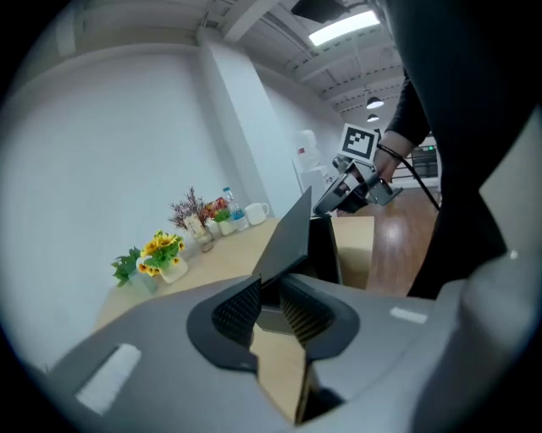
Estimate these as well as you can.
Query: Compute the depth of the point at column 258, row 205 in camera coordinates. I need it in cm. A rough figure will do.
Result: 62 centimeters.
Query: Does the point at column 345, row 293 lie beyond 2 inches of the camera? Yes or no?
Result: Yes.
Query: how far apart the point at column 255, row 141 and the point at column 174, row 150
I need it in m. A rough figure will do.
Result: 0.64 meters.
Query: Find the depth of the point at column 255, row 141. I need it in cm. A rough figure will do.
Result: 97 centimeters.
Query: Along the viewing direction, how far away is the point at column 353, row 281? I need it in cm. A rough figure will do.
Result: 20 centimeters.
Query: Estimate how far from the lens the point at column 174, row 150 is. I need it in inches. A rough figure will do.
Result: 30 inches.
